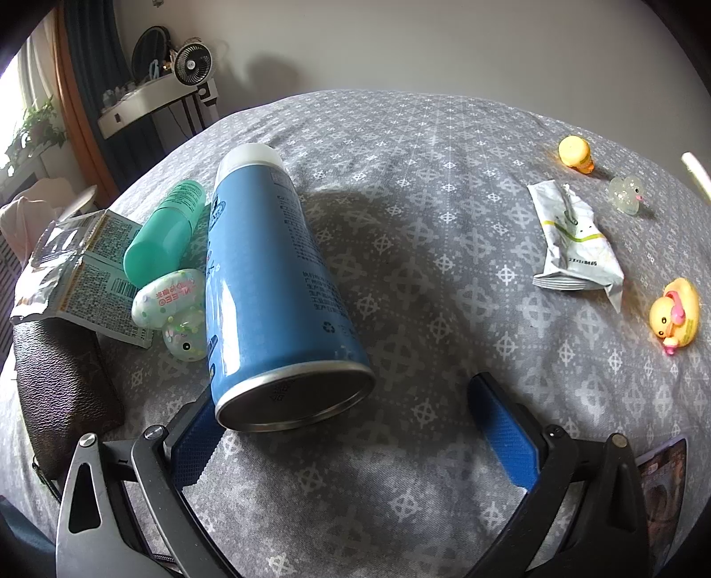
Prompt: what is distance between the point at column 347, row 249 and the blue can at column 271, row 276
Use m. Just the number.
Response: 0.075

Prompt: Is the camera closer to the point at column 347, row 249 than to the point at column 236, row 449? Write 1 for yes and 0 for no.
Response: 0

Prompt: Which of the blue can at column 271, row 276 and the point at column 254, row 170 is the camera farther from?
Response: point at column 254, row 170

